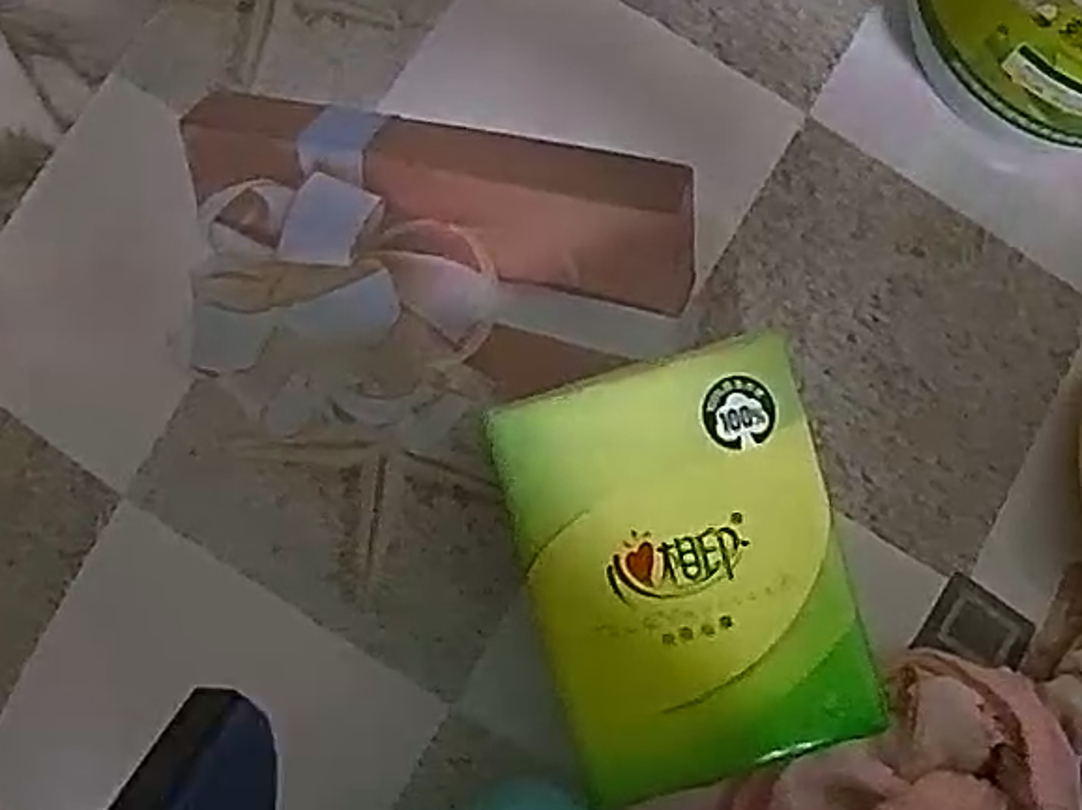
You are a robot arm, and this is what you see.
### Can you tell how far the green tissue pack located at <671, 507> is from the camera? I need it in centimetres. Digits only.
16.4

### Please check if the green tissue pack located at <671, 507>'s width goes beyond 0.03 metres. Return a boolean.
True

